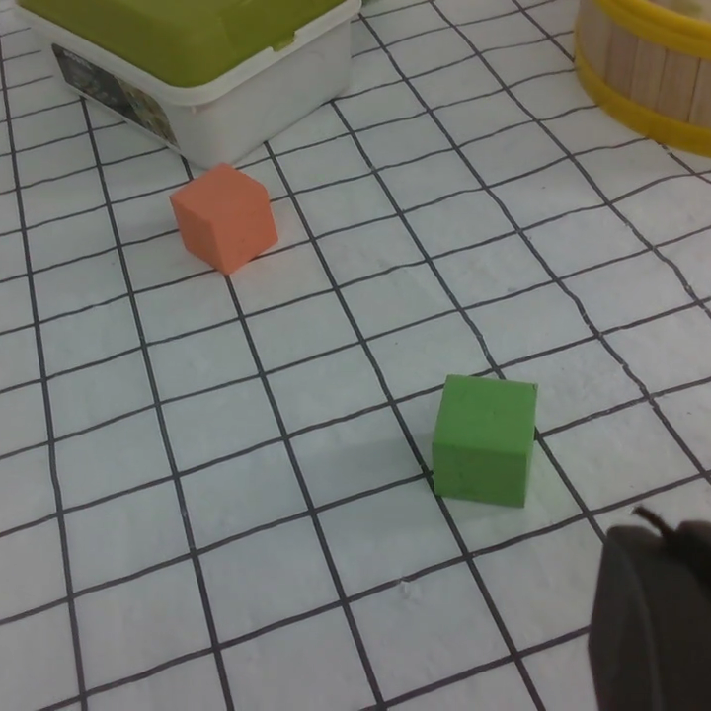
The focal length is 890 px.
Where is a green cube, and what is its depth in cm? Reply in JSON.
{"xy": [484, 438], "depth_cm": 32.1}
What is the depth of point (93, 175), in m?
0.528
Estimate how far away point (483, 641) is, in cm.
30.9
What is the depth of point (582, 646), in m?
0.306
